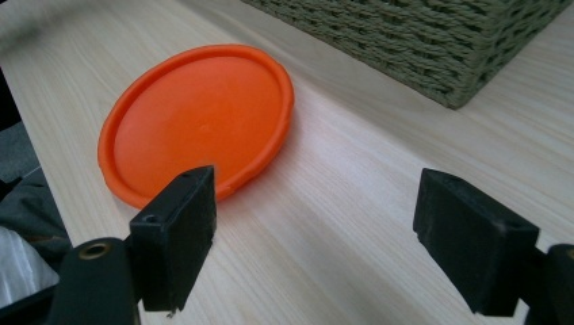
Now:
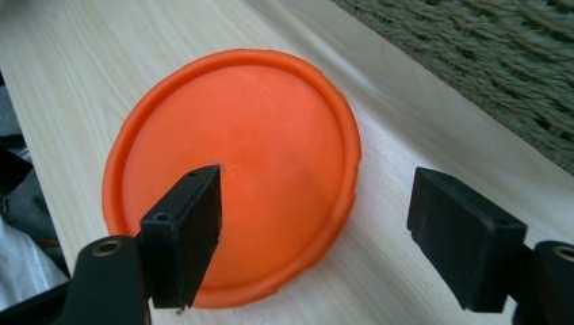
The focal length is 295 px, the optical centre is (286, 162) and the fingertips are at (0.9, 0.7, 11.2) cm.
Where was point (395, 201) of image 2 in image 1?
[329, 138]
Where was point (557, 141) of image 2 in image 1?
[423, 78]
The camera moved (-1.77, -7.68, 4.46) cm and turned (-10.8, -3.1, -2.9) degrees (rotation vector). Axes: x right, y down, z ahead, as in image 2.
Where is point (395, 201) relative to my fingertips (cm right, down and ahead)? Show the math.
Same point in image 1: (329, 138)
Lens distortion: small
Without the rotation = (329, 138) rotated by (10.8, 3.1, 2.9) degrees = (350, 83)
Parallax in y = 83 − 201 = -118 px
Pixels from centre = 83 − 162 = -79 px
Depth = (focal length × move down − pixels from centre × move ahead) / parallax = (295 × (-7.68) − (-79) × 4.46) / (-118) = (-2265.6 − (-352.34)) / (-118) = -1913.26 / (-118) = 16.2 cm
Right of the camera = (x − centre x) × depth / focal length = (395 − 286) × 16.2 / 295 = 6.0 cm
Down from the camera = (y − centre y) × depth / focal length = (201 − 162) × 16.2 / 295 = 2.1 cm
From the fingertips = (right, down, depth) − fingertips = (6.0, 2.1, 16.2) − (0.9, 0.7, 11.2) = (5.1, 1.4, 5.0) cm
Between the fingers? no
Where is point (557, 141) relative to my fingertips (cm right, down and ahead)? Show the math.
Same point in image 1: (423, 78)
Lens distortion: small
Without the rotation = (423, 78) rotated by (10.8, 3.1, 2.9) degrees = (460, 19)
Parallax in y = 19 − 141 = -122 px
Pixels from centre = 19 − 162 = -143 px
Depth = (focal length × move down − pixels from centre × move ahead) / parallax = (295 × (-7.68) − (-143) × 4.46) / (-122) = (-2265.6 − (-637.78)) / (-122) = -1627.82 / (-122) = 13.3 cm
Right of the camera = (x − centre x) × depth / focal length = (557 − 286) × 13.3 / 295 = 12.2 cm
Down from the camera = (y − centre y) × depth / focal length = (141 − 162) × 13.3 / 295 = -0.9 cm
From the fingertips = (right, down, depth) − fingertips = (12.2, -0.9, 13.3) − (0.9, 0.7, 11.2) = (11.3, -1.6, 2.1) cm
Between the fingers? no
